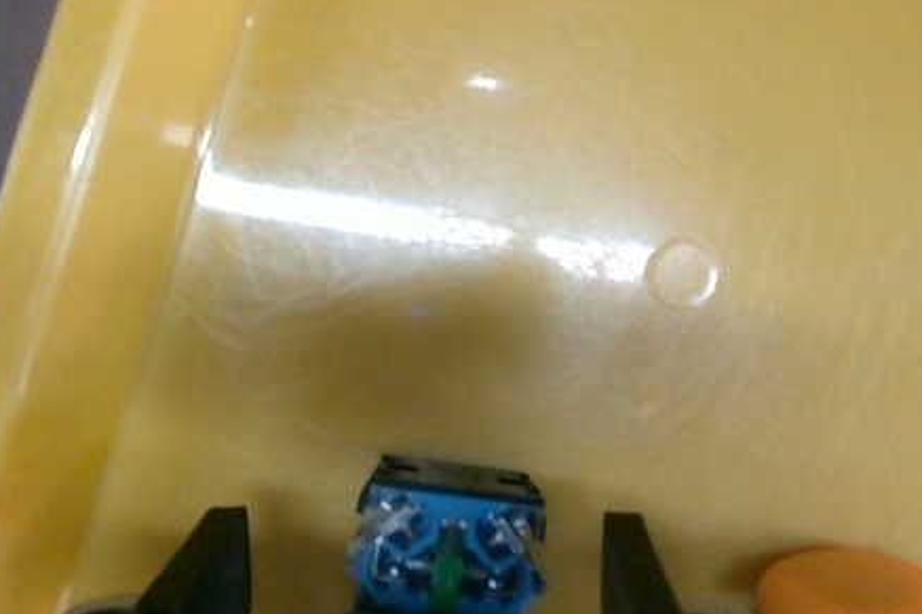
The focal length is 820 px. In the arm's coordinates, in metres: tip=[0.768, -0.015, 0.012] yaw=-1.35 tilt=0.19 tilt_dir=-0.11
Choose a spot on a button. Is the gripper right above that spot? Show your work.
Button: pixel (444, 598)
Spot straight below the gripper: (430, 549)
Gap right in the image ≈ 0.002 m
Gap up in the image ≈ -0.006 m
Image right, in the arm's axes = (cos(yaw), sin(yaw)) = (cos(-1.35), sin(-1.35)) = (0.219, -0.976)
Image up, in the arm's axes = (-sin(yaw), cos(yaw)) = (0.976, 0.219)
Move = gap right × image right + gap up × image up = 0.002 × (0.219, -0.976) + (-0.006) × (0.976, 0.219) = (-0.005, -0.003) m
New position = tip + move = (0.768, -0.015) + (-0.005, -0.003) = (0.763, -0.018) m
Length of the move = √((-0.005)² + (-0.003)²) = 0.006 m
Lined up (within 0.02 m)? 0.006 < 0.02, so yes
